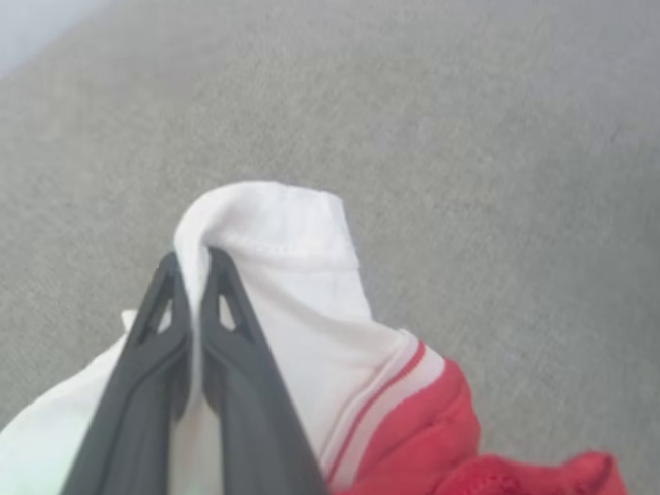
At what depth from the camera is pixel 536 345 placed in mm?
238

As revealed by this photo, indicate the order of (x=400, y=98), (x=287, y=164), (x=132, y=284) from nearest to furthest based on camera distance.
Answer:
(x=132, y=284) → (x=287, y=164) → (x=400, y=98)

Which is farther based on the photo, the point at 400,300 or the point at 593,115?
the point at 593,115

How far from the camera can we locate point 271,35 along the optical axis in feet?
1.09

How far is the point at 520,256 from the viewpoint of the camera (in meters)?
0.26

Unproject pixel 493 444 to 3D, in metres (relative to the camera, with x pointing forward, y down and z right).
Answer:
(0.213, 0.077, 0.062)

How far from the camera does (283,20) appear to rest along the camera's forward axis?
34.1 centimetres

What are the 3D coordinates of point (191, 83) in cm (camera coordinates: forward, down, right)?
(29.9, -10.3, -8.6)

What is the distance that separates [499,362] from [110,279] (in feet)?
0.58

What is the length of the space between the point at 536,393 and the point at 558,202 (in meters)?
0.10

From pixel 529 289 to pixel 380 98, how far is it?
134 mm

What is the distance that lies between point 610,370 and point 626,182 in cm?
10.9

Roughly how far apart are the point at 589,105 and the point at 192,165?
235mm

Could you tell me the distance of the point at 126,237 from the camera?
0.772 feet

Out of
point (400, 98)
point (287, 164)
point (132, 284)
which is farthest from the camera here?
point (400, 98)

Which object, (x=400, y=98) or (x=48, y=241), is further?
(x=400, y=98)

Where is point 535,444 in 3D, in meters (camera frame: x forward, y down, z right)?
(0.217, 0.077, 0.079)

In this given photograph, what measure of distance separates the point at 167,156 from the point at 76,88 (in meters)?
0.10

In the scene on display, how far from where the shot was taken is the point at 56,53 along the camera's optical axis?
0.32m

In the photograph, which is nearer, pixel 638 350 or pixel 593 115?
pixel 638 350

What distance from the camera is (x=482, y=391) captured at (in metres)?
0.22

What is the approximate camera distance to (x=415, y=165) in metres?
0.28

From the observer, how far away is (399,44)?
335 millimetres
